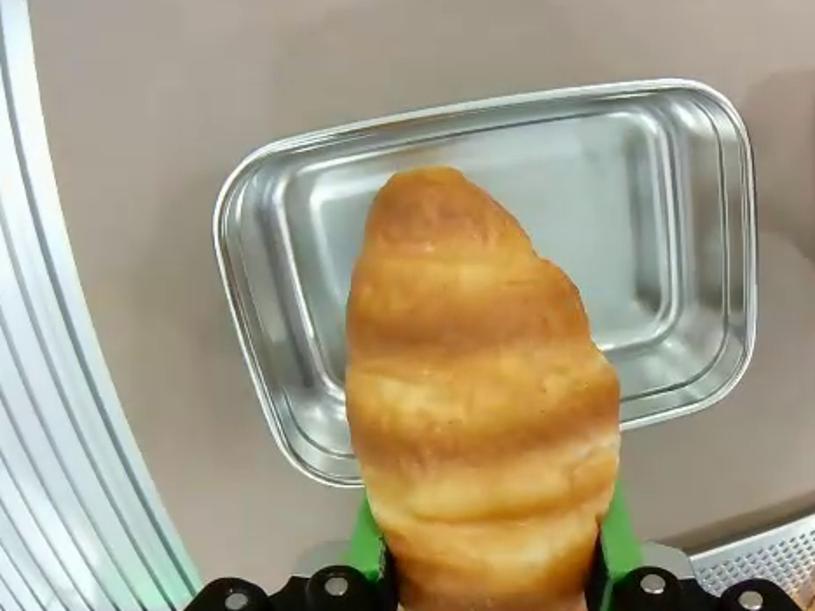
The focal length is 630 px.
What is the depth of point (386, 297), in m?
0.110
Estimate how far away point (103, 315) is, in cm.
24.3
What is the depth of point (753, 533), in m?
0.346
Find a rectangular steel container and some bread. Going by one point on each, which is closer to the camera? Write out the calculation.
Rectangular steel container: at (627, 177), depth ≈ 25.6 cm
Bread: at (484, 391), depth ≈ 10.9 cm
Comparison: 10.9 < 25.6
Closer to the camera: bread
